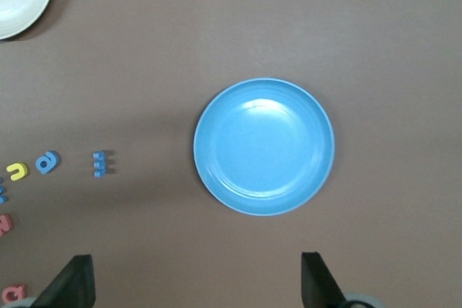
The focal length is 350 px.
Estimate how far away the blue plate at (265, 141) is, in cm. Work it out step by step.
Physical span ≈ 19.6 cm
Edges: (194, 146), (333, 146)
Span in the image = 333 − 194 = 139 px
Depth = focal length × physical span / span in the image = 350 × 19.6 / 139 = 49.4 cm
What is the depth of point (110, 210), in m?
0.535
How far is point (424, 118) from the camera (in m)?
0.509
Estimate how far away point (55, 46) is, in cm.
50.3
